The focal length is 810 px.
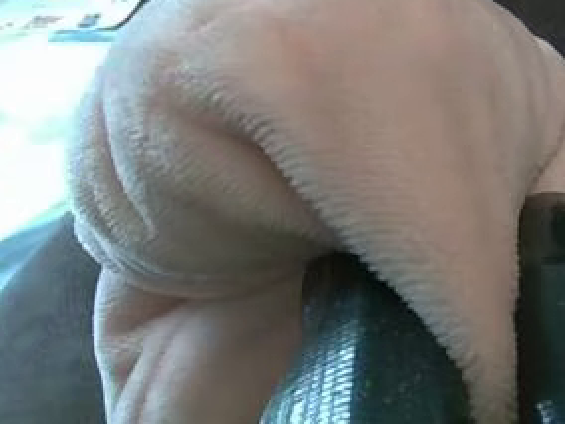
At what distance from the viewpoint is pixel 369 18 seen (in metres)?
0.073

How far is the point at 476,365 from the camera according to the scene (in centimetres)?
6.0

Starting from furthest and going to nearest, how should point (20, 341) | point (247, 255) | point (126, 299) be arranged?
point (20, 341)
point (126, 299)
point (247, 255)

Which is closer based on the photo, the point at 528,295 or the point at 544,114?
the point at 528,295

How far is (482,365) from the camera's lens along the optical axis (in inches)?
2.38

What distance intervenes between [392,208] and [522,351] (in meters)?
0.015

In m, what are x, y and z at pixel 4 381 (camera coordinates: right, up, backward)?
(-0.123, -0.075, -0.388)

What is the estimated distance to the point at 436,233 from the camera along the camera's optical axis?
63 millimetres

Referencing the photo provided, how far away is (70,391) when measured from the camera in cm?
37.3

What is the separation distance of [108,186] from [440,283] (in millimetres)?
41

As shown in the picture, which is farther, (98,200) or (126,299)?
(126,299)

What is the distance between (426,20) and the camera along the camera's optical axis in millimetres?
75

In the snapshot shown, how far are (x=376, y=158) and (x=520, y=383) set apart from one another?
0.021 metres

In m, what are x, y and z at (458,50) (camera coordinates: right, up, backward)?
(0.017, 0.016, -0.076)

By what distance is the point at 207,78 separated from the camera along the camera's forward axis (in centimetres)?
7.2

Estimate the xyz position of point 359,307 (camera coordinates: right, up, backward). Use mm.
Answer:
(6, -8, -65)

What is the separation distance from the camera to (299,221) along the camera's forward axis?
0.240ft

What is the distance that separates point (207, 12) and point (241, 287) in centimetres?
3.8

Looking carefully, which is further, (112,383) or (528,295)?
(112,383)

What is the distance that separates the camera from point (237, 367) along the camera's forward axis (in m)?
0.110

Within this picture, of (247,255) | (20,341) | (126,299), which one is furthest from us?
(20,341)
